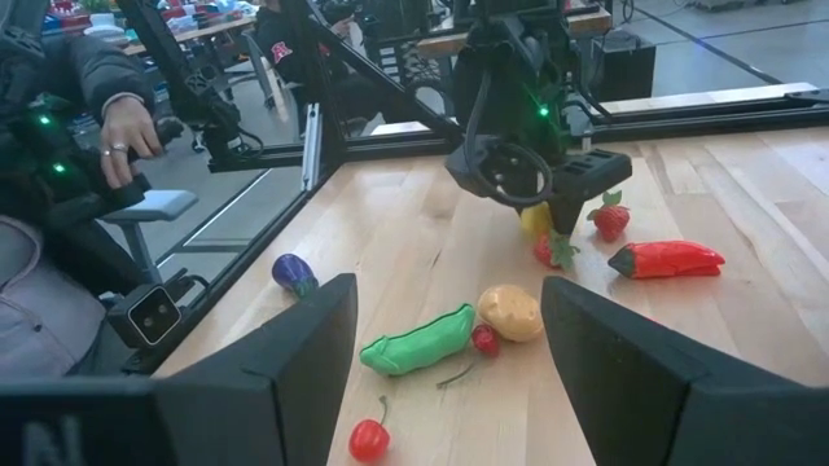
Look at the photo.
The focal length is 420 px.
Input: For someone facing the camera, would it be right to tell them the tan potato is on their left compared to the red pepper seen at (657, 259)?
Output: no
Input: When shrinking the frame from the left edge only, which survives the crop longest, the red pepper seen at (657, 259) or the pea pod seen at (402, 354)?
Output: the red pepper
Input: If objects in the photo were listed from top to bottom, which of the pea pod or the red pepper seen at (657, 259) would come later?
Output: the pea pod
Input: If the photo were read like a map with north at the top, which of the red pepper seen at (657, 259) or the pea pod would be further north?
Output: the red pepper
